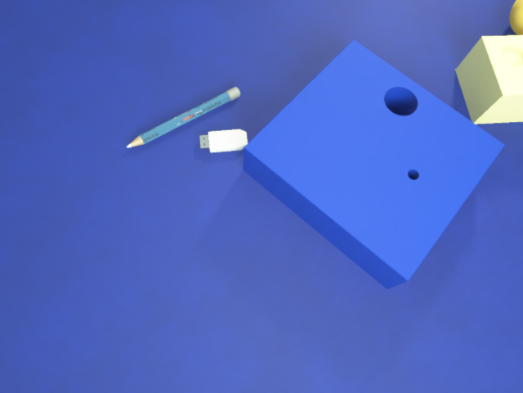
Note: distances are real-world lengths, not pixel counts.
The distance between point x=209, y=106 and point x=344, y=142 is 0.14 m.
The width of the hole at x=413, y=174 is 0.01 m.
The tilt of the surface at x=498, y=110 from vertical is 0 deg.
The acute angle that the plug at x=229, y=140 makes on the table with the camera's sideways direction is 7 deg.
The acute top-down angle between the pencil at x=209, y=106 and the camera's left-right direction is 33 deg.
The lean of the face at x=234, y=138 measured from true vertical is 90 deg.
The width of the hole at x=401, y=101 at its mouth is 0.03 m.
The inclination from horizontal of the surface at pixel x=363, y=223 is 0 deg.
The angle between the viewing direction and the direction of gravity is 21 deg.
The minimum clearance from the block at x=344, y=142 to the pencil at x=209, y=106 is 0.06 m.
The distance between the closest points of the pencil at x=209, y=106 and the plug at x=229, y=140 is 0.02 m.
